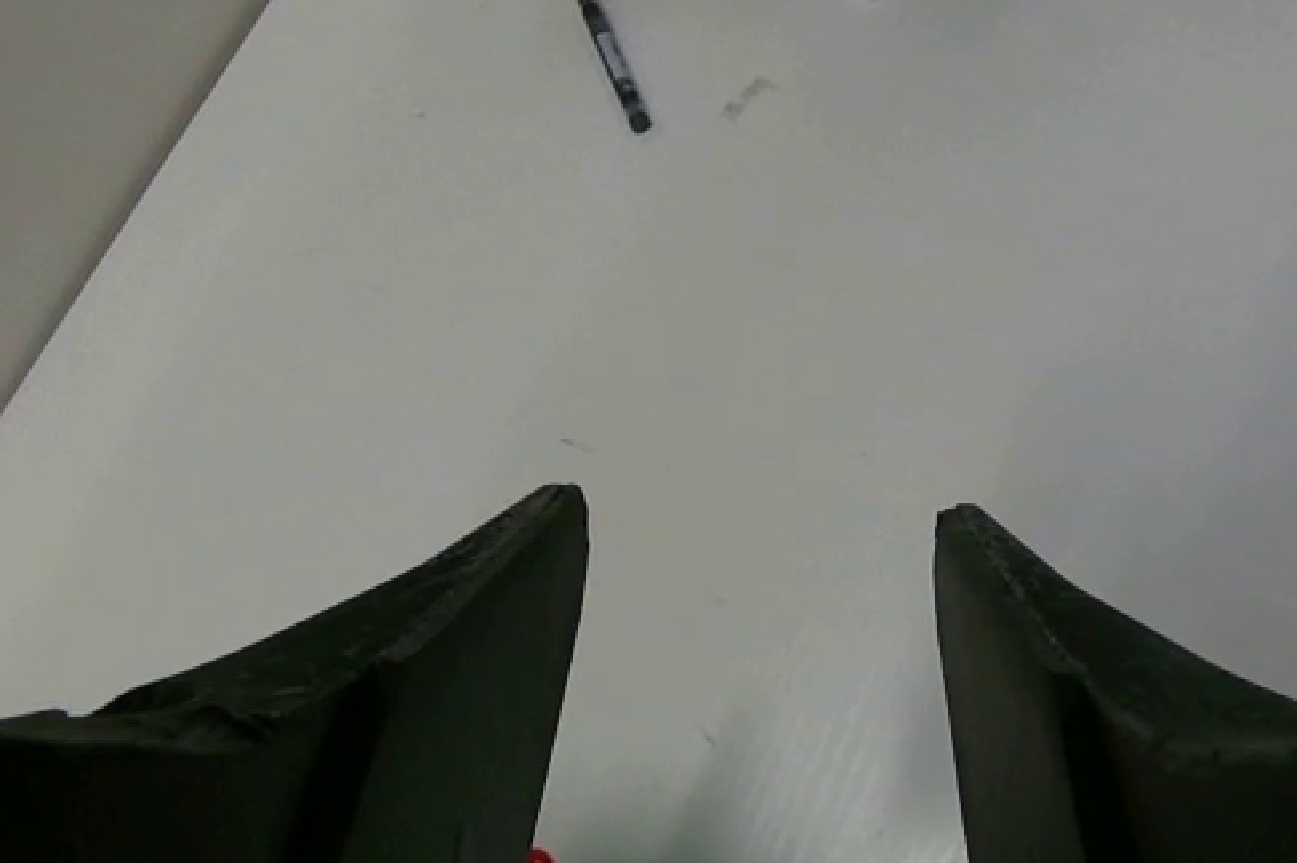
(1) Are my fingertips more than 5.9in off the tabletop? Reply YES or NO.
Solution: YES.
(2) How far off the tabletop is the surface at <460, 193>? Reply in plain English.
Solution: Measured up from the tabletop, the surface at <460, 193> is at 0.0in.
